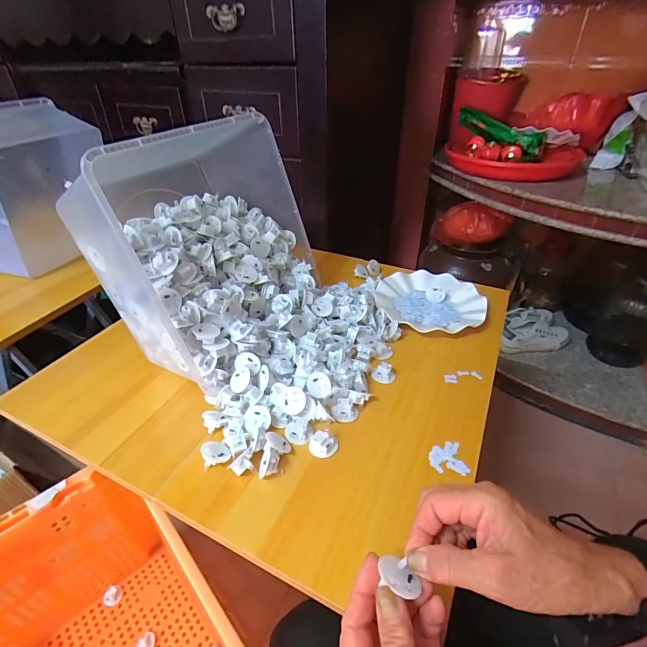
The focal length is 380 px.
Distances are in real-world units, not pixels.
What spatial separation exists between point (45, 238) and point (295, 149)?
24.15 inches

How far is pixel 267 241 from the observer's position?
595 mm

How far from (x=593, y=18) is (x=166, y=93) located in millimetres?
1187

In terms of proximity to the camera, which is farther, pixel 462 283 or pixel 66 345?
pixel 66 345

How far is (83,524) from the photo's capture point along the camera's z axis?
65.2cm

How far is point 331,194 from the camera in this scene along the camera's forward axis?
4.278 ft

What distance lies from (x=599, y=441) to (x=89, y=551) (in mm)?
1233

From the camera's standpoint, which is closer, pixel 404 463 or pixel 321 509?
pixel 321 509

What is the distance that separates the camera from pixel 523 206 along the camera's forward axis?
912 mm

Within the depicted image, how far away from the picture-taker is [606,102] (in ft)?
3.228

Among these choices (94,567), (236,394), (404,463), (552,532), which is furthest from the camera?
(94,567)

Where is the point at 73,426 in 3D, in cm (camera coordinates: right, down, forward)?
(-31.4, 13.0, 47.6)

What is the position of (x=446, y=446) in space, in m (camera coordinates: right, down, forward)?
(0.141, 0.141, 0.437)

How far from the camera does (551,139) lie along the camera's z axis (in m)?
0.977

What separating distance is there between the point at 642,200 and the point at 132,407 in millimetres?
1118

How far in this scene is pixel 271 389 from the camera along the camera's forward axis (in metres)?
0.478

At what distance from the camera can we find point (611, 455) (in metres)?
1.014

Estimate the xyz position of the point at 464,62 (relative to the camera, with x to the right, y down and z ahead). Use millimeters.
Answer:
(435, -807, 1167)

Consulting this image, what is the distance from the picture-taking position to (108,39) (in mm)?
936

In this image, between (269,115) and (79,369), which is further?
(269,115)

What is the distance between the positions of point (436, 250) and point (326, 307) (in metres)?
0.834

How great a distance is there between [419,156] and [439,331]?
2.651 ft

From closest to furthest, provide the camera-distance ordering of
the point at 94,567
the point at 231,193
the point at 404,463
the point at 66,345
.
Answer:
the point at 404,463 < the point at 231,193 < the point at 94,567 < the point at 66,345
